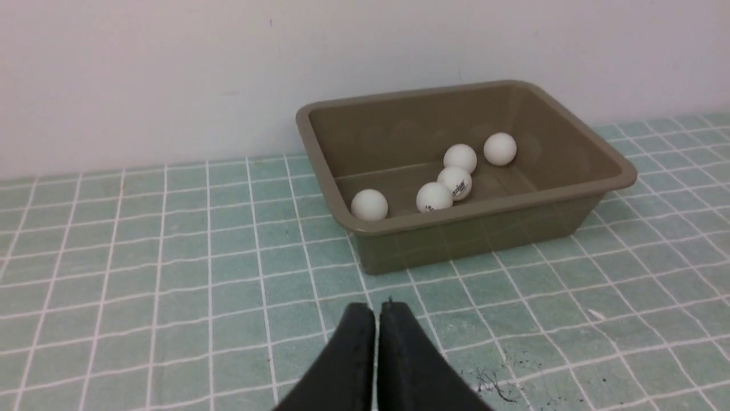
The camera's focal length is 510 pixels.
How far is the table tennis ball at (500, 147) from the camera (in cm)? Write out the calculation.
Actual size ≈ 3.9 cm
Endpoints: (488, 161), (511, 137)
Size in the image = sqrt((511 - 488)^2 + (161 - 137)^2) = 33 px
Depth = focal length * actual size / size in the image = 510 * 3.9 / 33 = 60.3 cm
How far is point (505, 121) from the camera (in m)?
0.649
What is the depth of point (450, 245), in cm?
49.1
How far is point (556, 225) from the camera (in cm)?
52.4
